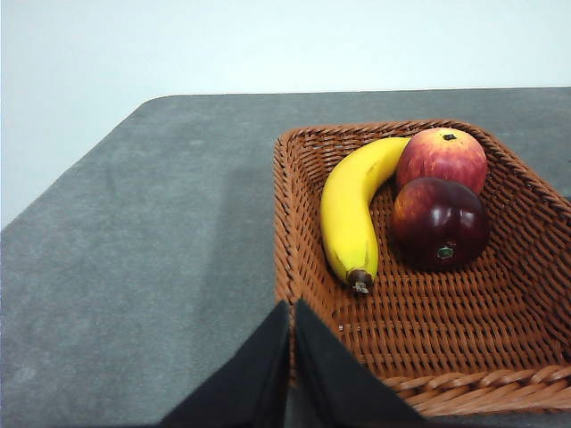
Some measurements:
Which sits closer to the camera, the spot at column 213, row 216 or the spot at column 7, row 307, in this frame? Reply in plain English.
That's the spot at column 7, row 307.
depth of the spot at column 211, row 93
(Unit: millimeters) A rough figure will do. Reply in plain English.
It's 695 millimetres away.
Estimate the camera's range to the spot at column 403, row 405. (Unit: millimeters) A rough figure will do. Reply in plain English.
72 millimetres.
How far from the camera would you say the spot at column 226, row 234 is? (Unit: millimeters) A rough figure will do. Reply in plain English.
356 millimetres, roughly.
